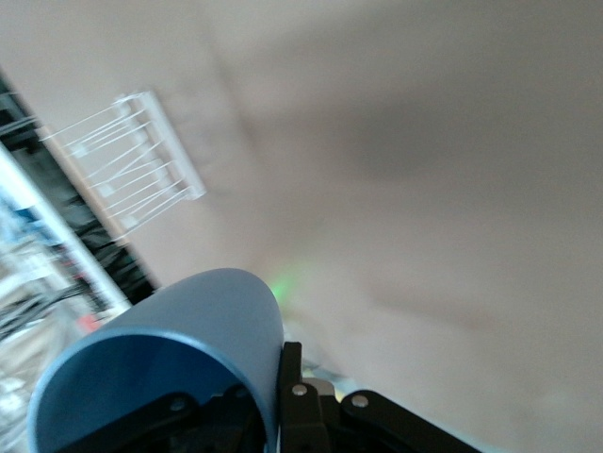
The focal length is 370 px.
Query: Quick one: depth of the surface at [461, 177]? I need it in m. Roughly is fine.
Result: About 0.41 m.
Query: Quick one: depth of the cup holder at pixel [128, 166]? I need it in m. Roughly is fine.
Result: About 0.85 m.
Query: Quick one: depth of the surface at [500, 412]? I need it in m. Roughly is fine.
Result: About 0.63 m.
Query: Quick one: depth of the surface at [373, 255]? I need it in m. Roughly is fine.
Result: About 0.58 m.
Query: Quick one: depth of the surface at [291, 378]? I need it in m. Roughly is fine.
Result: About 0.13 m.
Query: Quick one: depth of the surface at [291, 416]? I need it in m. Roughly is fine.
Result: About 0.10 m.
